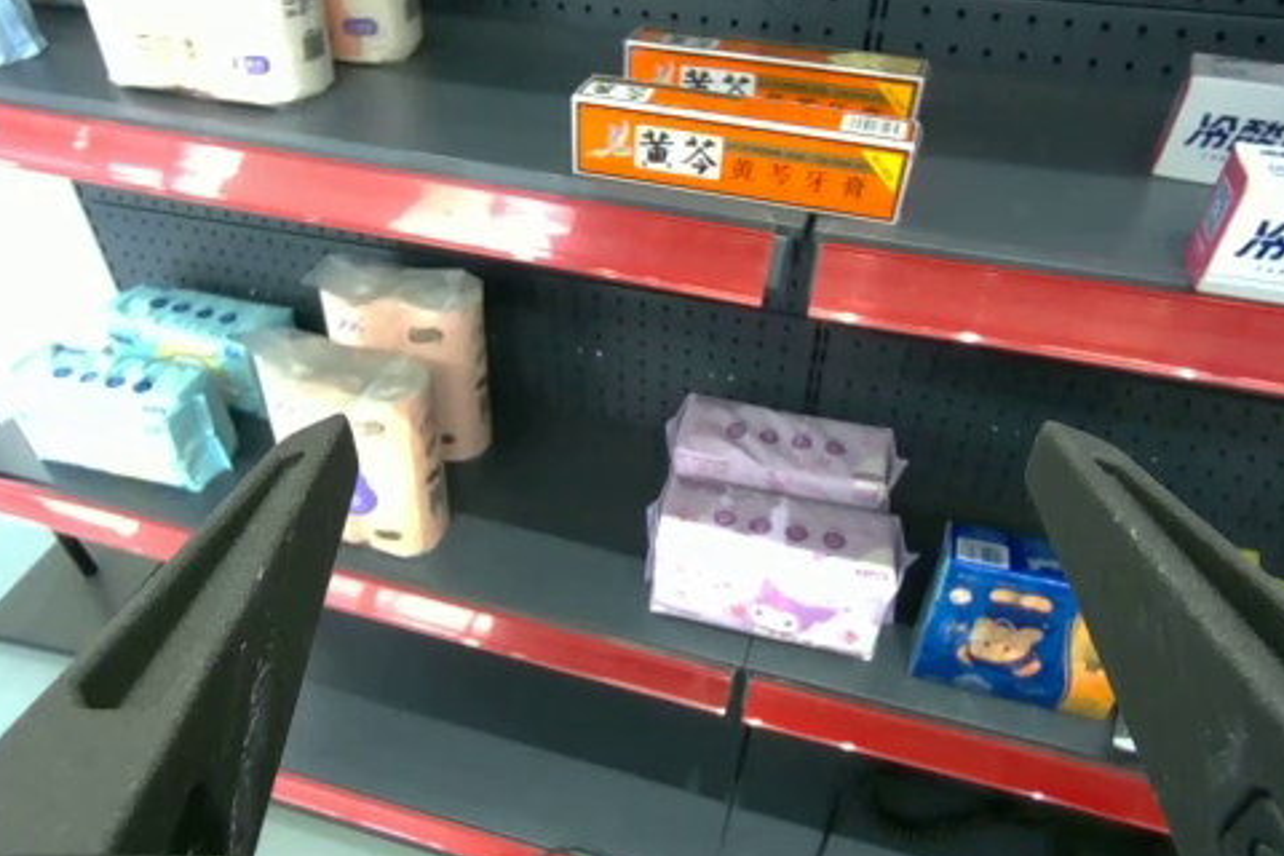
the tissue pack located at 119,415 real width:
0.106 m
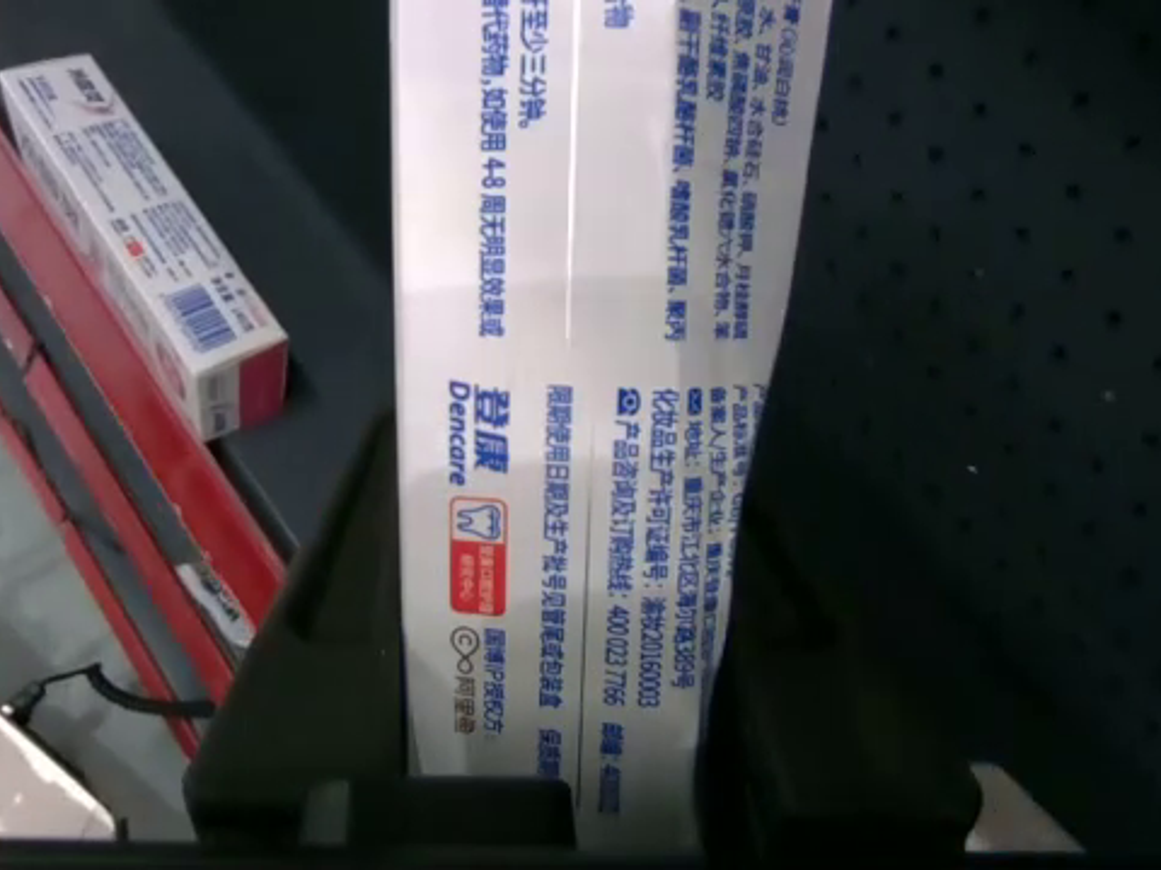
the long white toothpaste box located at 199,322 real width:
0.055 m
